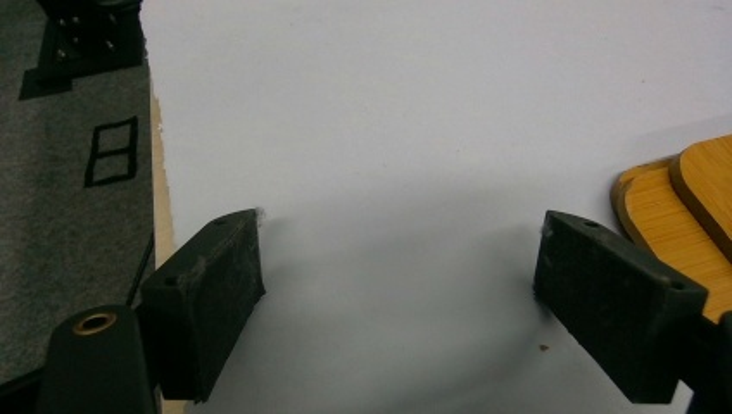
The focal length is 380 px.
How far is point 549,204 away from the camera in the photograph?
11.6 centimetres

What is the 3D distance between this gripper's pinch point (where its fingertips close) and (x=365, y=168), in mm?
25

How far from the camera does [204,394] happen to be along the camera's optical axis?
0.07m

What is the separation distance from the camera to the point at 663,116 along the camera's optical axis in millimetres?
132

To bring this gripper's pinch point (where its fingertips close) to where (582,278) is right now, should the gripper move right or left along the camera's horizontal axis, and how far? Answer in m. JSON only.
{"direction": "right", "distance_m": 0.034}

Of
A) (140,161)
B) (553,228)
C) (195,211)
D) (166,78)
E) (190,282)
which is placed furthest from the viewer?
(140,161)

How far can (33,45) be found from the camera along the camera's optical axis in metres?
1.11

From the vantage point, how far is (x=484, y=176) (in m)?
0.12

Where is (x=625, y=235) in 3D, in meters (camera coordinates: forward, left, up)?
(0.109, -0.076, -0.008)

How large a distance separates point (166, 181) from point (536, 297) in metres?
0.12

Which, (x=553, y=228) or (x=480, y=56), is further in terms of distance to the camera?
(x=480, y=56)

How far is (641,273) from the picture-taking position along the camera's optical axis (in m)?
0.06

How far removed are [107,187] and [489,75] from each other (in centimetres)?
97.4

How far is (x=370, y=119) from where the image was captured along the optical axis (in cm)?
13.3

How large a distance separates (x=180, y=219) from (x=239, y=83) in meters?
0.06

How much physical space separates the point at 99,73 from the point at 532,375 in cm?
131.4

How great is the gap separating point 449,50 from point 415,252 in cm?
8.8

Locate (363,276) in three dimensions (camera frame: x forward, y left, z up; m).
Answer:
(0.107, 0.001, -0.020)

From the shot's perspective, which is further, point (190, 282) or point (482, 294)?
point (482, 294)

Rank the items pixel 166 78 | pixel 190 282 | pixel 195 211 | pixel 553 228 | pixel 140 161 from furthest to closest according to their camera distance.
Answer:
1. pixel 140 161
2. pixel 166 78
3. pixel 195 211
4. pixel 553 228
5. pixel 190 282

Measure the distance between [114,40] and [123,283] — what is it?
0.78m

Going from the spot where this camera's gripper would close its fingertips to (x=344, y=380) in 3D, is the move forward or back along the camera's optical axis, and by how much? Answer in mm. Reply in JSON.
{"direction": "back", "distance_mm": 20}

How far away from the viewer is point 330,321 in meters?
0.10

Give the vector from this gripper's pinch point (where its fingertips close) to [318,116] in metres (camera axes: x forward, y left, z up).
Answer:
(0.021, 0.027, 0.040)

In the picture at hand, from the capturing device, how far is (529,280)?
105 mm

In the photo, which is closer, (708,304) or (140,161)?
(708,304)

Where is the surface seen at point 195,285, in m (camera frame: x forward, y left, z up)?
(0.063, 0.029, -0.013)
